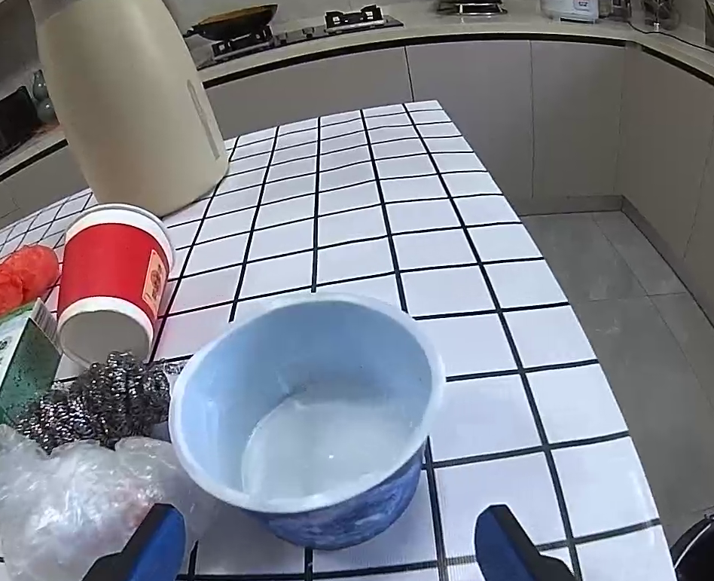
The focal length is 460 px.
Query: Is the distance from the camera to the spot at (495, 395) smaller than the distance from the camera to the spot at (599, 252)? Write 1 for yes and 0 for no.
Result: 1
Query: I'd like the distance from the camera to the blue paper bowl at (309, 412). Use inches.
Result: 7 inches.
